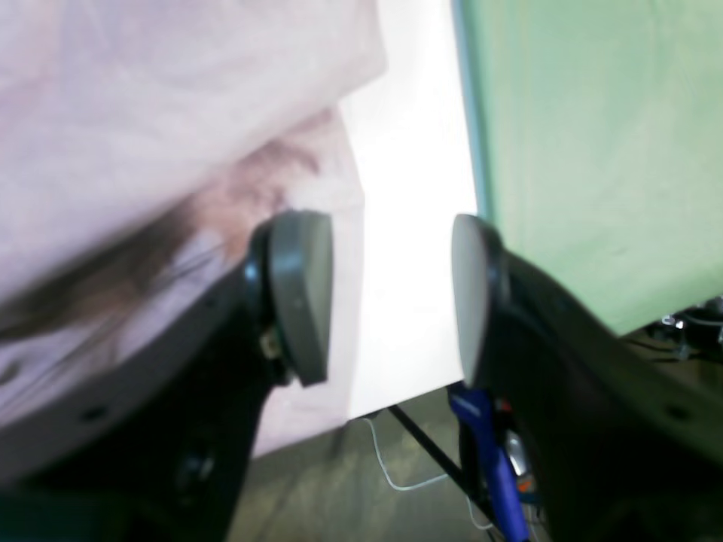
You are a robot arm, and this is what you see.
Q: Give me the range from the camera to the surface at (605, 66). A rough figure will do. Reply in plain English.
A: Measured from the camera, the surface at (605, 66) is 24 cm away.
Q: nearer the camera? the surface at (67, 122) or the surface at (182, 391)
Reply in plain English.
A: The surface at (67, 122) and the surface at (182, 391) differ in depth, and the closer of them is the surface at (182, 391).
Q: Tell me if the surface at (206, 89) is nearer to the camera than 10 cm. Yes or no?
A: No.
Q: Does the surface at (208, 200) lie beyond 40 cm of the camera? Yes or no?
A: No.
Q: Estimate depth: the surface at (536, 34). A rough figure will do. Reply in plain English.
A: From the viewpoint of this photo, the surface at (536, 34) is 22 cm away.
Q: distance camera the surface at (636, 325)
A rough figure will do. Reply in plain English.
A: The estimated depth of the surface at (636, 325) from the camera is 27 cm.
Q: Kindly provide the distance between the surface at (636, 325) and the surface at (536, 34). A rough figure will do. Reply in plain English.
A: The estimated distance from the surface at (536, 34) to the surface at (636, 325) is 20 cm.
